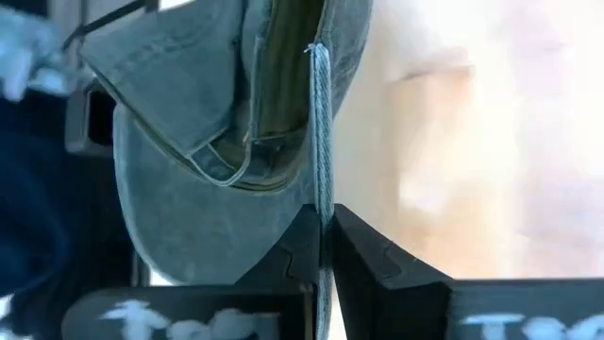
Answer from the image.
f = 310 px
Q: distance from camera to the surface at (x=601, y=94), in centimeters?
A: That's 12.9 centimeters.
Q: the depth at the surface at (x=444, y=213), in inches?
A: It's roughly 5.9 inches from the lens.
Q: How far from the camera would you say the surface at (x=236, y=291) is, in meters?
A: Close to 0.035 meters.
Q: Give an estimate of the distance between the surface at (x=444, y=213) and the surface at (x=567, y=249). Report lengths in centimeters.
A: 4.8 centimeters or so.
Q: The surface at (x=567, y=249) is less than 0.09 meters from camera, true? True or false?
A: false
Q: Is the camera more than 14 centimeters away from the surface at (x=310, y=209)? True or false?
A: false
